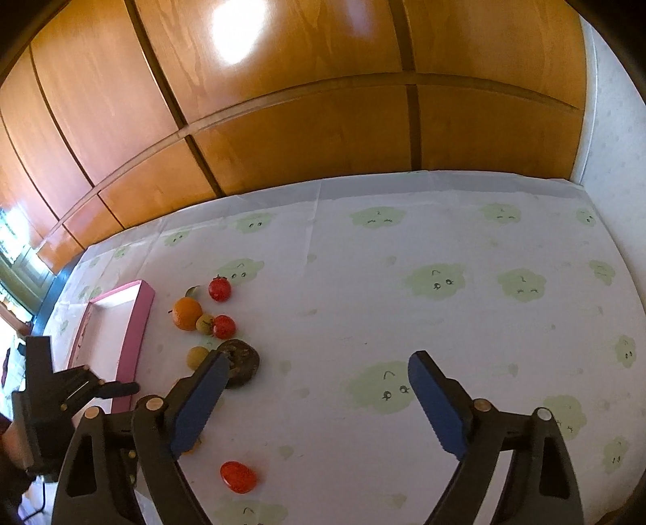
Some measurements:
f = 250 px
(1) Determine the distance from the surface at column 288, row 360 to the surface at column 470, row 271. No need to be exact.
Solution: approx. 21 centimeters
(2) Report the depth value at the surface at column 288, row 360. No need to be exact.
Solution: approx. 23 centimeters
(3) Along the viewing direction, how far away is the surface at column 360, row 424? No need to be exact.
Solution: approx. 18 centimeters
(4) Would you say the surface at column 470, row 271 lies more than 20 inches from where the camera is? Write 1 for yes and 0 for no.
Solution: 0
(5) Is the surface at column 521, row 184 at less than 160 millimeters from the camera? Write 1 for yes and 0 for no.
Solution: 0
